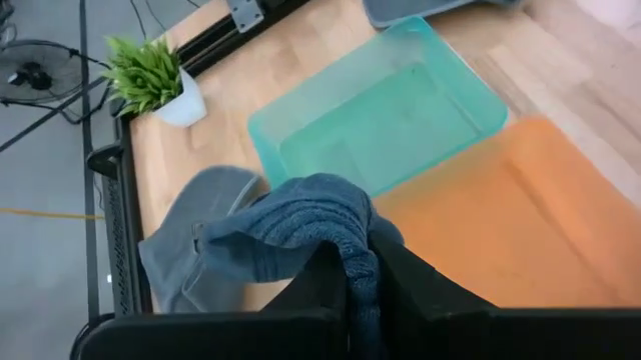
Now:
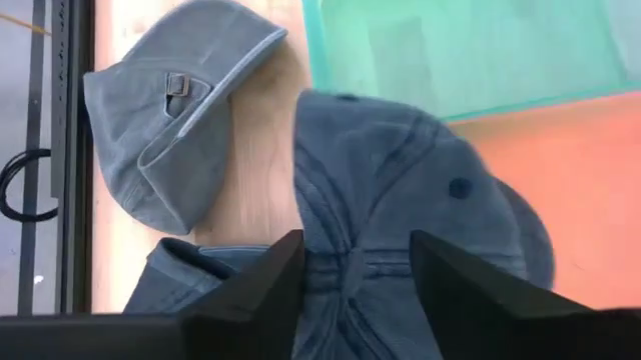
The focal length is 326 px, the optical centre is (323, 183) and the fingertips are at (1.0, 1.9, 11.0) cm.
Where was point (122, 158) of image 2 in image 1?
[172, 293]
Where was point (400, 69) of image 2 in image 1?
[338, 169]
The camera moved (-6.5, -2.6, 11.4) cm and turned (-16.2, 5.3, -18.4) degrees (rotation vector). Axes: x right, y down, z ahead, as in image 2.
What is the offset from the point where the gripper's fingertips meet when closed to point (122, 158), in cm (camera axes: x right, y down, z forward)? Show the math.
Match in image 1: (172, 293)
Lens distortion: small, but the shift is too small to rely on once the turn is undone
Depth ≈ 29.0 cm
Right of the camera = (x - centre x) × depth / focal length = (122 - 323) × 29.0 / 326 = -17.9 cm
Down from the camera = (y - centre y) × depth / focal length = (158 - 183) × 29.0 / 326 = -2.2 cm
Offset = (right, down, depth) - fingertips = (-17.9, -2.2, 29.0) - (1.0, 1.9, 11.0) = (-18.9, -4.1, 18.0) cm
Between the fingers? no
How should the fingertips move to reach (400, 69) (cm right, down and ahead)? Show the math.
Match in image 1: (338, 169)
Lens distortion: small
Corrected for the turn = (338, 169) rotated by (16.2, -5.3, 18.4) degrees = (327, 75)
Shift in x = 327 - 400 = -73 px
Pixels from centre = 327 - 323 = 4 px
Depth = (focal length × move right - pixels from centre × move ahead) / shift = (326 × (-6.5) - 4 × 11.4) / (-73) = (-2119 - 45.6) / (-73) = -2164.6 / (-73) = 29.7 cm
Right of the camera = (x - centre x) × depth / focal length = (400 - 323) × 29.7 / 326 = 7.0 cm
Down from the camera = (y - centre y) × depth / focal length = (69 - 183) × 29.7 / 326 = -10.4 cm
Offset = (right, down, depth) - fingertips = (7.0, -10.4, 29.7) - (1.0, 1.9, 11.0) = (6.0, -12.3, 18.7) cm
Between the fingers? no
